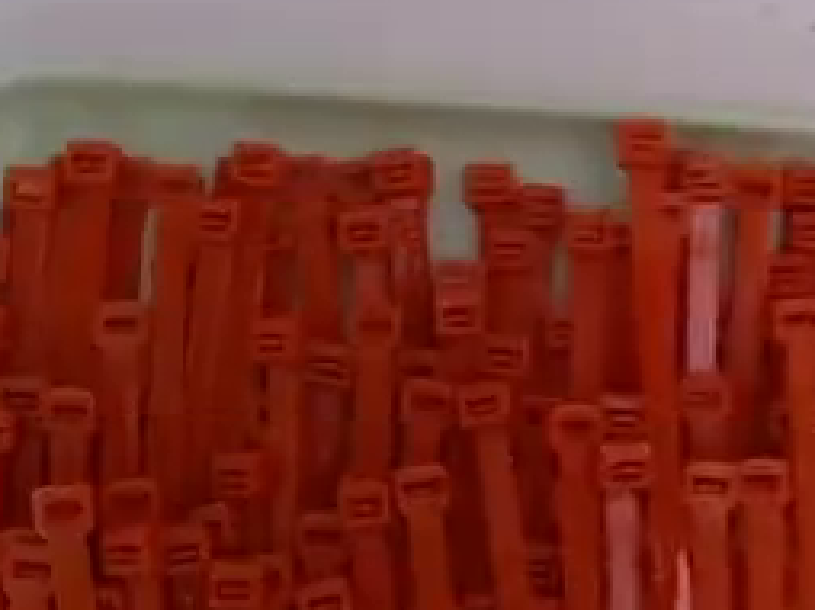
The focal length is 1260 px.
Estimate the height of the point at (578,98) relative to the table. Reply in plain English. Measured up from the table, the point at (578,98) is at 0.0 centimetres.
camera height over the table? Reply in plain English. The lens's height over the table is 23.6 centimetres.
